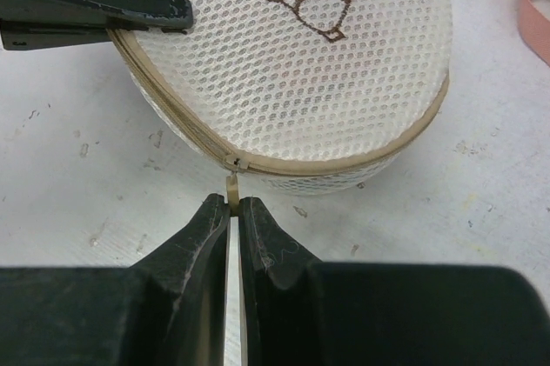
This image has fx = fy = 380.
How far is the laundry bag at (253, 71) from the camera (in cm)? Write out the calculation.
True span ≈ 13.3 cm
Endpoints: (131, 71), (447, 71)
Span in pixels = 447 - 131 = 316 px
Distance = focal length * true span / span in pixels = 380 * 13.3 / 316 = 16.0 cm
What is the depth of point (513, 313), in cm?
3.1
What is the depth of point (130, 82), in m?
0.311
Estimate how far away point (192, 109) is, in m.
0.156
